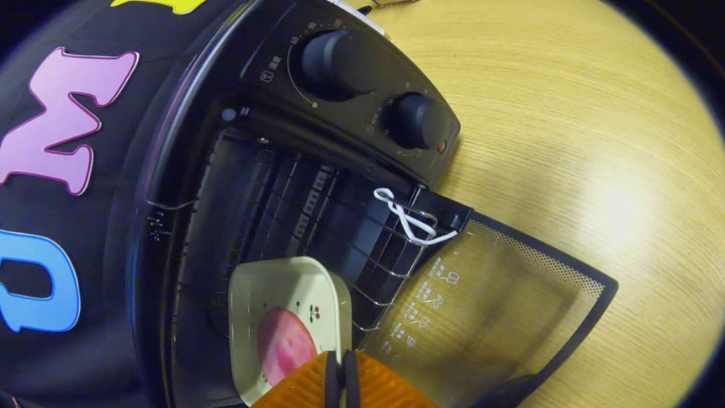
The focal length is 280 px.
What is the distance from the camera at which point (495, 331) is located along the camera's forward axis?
0.163 metres

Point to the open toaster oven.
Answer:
(298, 183)

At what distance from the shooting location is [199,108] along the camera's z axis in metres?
0.077

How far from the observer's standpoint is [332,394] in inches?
3.27

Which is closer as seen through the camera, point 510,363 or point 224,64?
point 224,64

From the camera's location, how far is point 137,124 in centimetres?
39.8

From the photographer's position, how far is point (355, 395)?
0.270ft

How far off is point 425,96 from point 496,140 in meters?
0.088

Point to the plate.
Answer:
(251, 296)

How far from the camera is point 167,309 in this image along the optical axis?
0.089 meters

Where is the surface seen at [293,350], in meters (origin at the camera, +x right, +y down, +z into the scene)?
(-0.044, 0.109, 0.153)

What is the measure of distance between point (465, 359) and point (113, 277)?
27.49 inches

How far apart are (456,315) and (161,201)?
20.4cm

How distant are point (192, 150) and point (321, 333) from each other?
5.19 inches

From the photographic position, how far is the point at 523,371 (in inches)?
5.42

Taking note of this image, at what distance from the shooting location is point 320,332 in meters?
0.145

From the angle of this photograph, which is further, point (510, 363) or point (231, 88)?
point (510, 363)

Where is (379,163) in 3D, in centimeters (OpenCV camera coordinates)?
(1.0, -2.7, 15.6)
